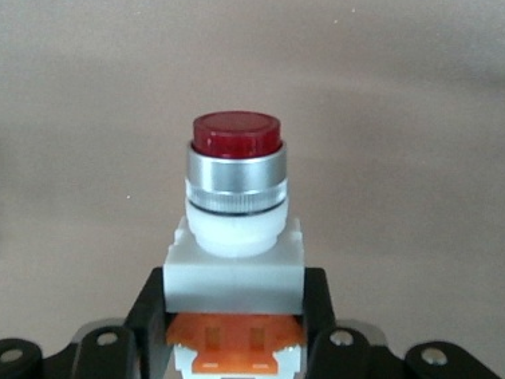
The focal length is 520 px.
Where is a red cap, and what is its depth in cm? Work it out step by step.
Location: (225, 134)
Edges: (194, 135), (279, 135)
Size in the image = 279 - 194 = 85 px
Actual size ≈ 2.2 cm
Distance from the camera = focal length · actual size / size in the image = 520 · 2.2 / 85 = 13.5 cm
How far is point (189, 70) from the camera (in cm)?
25.4
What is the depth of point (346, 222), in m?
0.275
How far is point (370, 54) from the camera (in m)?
0.254
